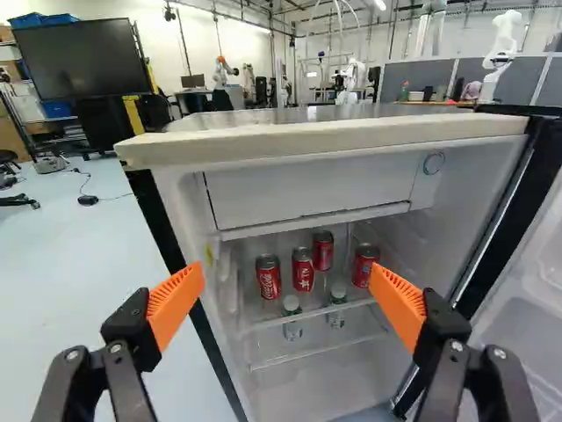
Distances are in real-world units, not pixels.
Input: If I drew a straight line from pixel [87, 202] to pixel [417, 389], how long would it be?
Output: around 106.1 in
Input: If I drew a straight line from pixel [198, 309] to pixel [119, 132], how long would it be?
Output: around 170.5 in
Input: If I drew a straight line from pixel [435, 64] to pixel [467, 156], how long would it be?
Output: around 121.5 in
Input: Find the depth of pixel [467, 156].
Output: around 12.3 in
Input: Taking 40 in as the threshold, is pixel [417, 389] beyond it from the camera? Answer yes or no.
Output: no
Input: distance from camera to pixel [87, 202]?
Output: around 76.0 in
